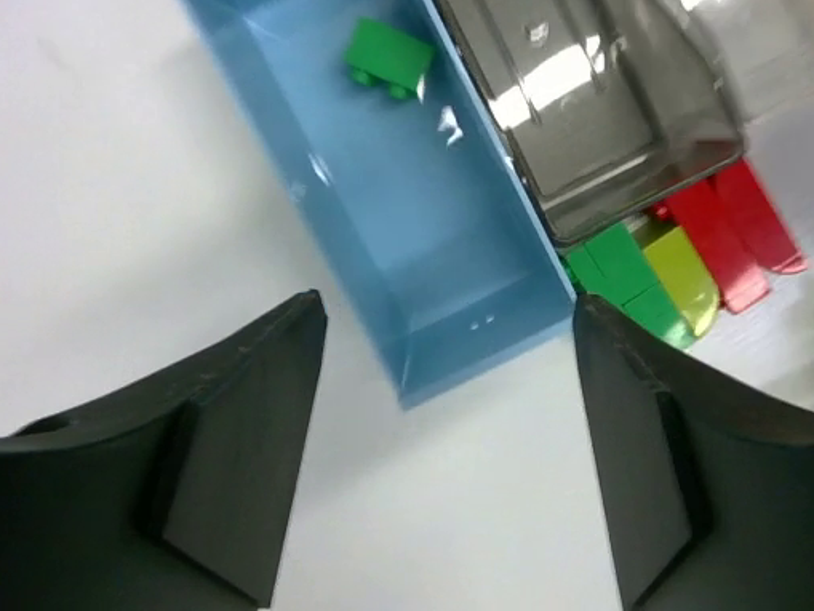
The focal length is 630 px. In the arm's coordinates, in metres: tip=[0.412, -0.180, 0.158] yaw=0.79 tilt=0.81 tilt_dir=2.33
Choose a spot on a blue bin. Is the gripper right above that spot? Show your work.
Blue bin: at (407, 191)
Going straight down, the gripper lands at: (451, 250)
Offset right in the picture ≈ -0.019 m
Offset up in the picture ≈ 0.028 m
Picture right, in the arm's axes = (cos(yaw), sin(yaw)) = (cos(0.79), sin(0.79)) = (0.704, 0.710)
Picture up, in the arm's axes = (-sin(yaw), cos(yaw)) = (-0.710, 0.704)
Move = offset right · picture right + offset up · picture up = -0.019 · (0.704, 0.710) + 0.028 · (-0.710, 0.704) = (-0.033, 0.006) m
Goal = tip + move = (0.412, -0.180) + (-0.033, 0.006) = (0.379, -0.174) m
Distance to move = √((-0.033)² + 0.006²) = 0.034 m
Lined up (within 0.02 m)? 0.034 ≥ 0.02, so no
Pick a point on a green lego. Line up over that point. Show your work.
Green lego: at (384, 55)
Going straight down, the gripper lands at: (451, 250)
Offset right in the picture ≈ -0.024 m
Offset up in the picture ≈ 0.080 m
Picture right, in the arm's axes = (cos(yaw), sin(yaw)) = (cos(0.79), sin(0.79)) = (0.704, 0.710)
Picture up, in the arm's axes = (-sin(yaw), cos(yaw)) = (-0.710, 0.704)
Move = offset right · picture right + offset up · picture up = -0.024 · (0.704, 0.710) + 0.080 · (-0.710, 0.704) = (-0.074, 0.039) m
Goal = tip + move = (0.412, -0.180) + (-0.074, 0.039) = (0.338, -0.141) m
Distance to move = √((-0.074)² + 0.039²) = 0.084 m
Lined up already (within 0.02 m)? 0.084 ≥ 0.02, so no
